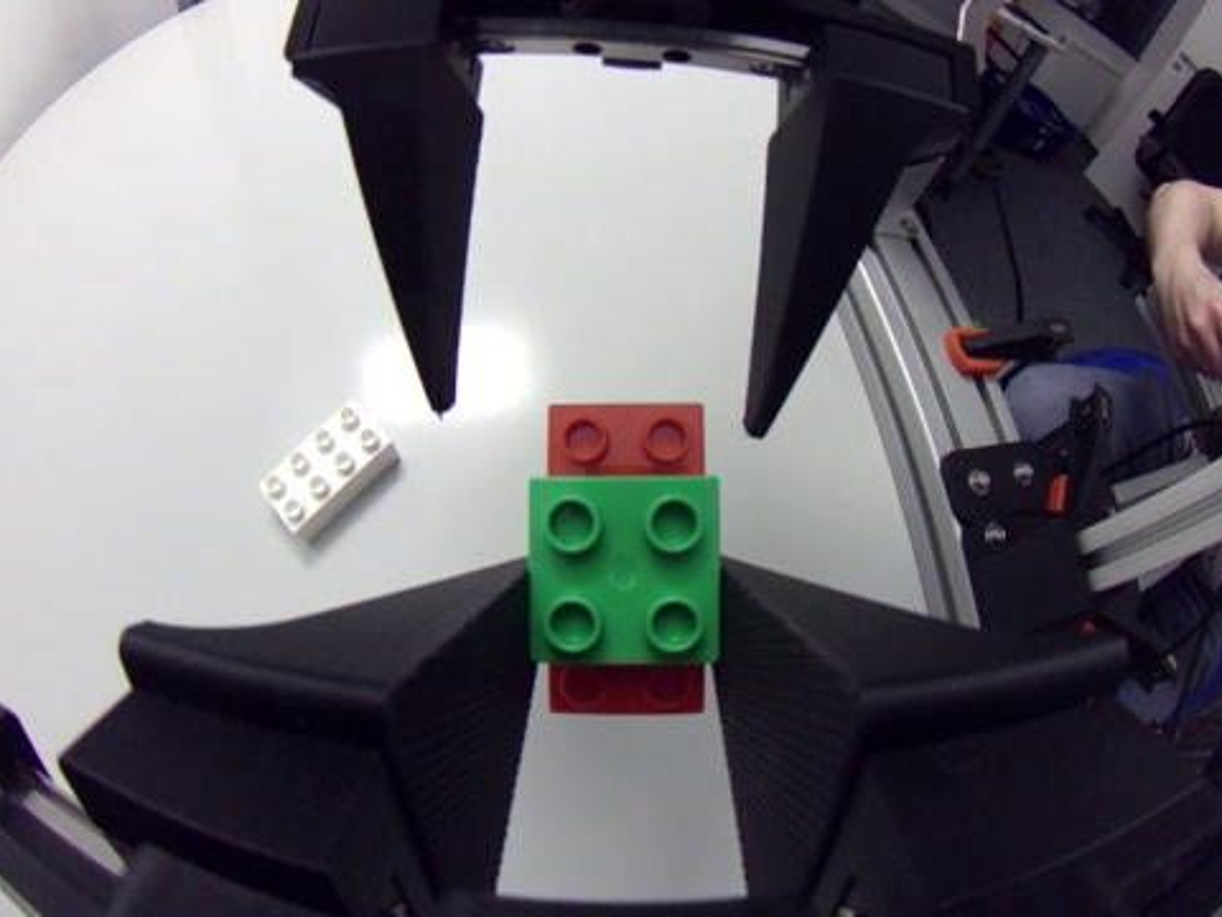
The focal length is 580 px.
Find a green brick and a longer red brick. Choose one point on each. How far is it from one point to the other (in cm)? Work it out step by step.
Green brick: at (625, 566), depth ≈ 9.6 cm
Longer red brick: at (625, 439), depth ≈ 12.0 cm
Gap across the image ≈ 2.1 cm
Depth gap = 12.0 − 9.6 = 2.4 cm
Distance = √(gap across the image² + depth gap²) = √(2.1² + 2.4²) = 3.2 cm
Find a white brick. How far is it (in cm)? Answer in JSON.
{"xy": [329, 469], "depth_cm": 23.8}
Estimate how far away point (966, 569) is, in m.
0.240
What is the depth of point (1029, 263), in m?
1.581
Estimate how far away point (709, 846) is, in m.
0.204
